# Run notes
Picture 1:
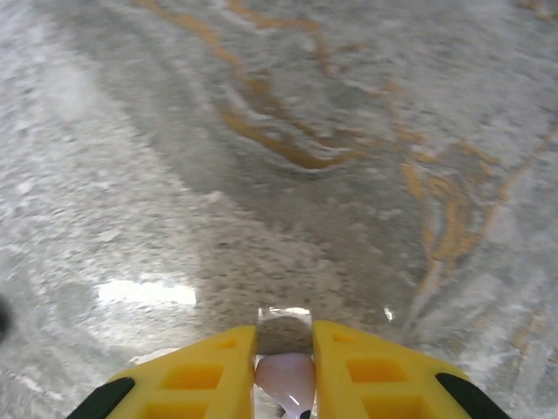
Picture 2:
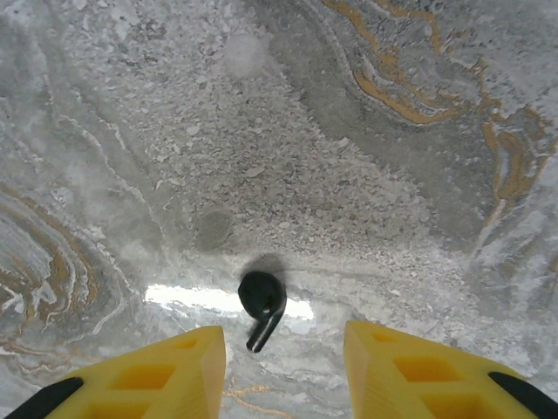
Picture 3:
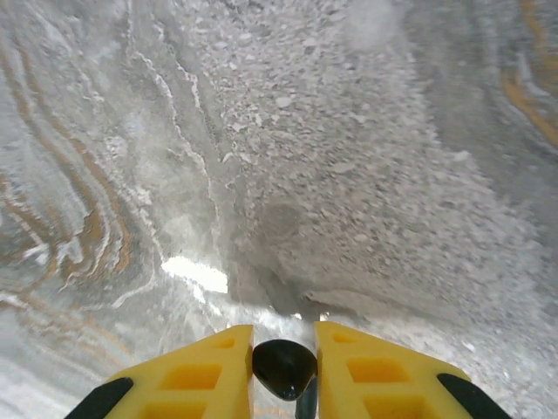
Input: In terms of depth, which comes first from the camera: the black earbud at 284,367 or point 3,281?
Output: black earbud at 284,367
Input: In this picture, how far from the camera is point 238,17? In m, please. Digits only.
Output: 0.082
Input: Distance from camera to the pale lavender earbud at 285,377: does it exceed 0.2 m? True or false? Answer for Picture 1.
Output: false
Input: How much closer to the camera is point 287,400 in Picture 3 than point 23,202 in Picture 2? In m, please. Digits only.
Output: 0.024
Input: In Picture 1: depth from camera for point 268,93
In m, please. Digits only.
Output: 0.075
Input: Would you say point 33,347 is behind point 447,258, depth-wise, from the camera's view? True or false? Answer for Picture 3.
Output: true
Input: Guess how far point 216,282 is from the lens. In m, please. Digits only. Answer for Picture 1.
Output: 0.090
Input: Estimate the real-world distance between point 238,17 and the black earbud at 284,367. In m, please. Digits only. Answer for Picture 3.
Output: 0.087
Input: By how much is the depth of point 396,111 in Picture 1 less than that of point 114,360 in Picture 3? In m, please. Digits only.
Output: 0.043
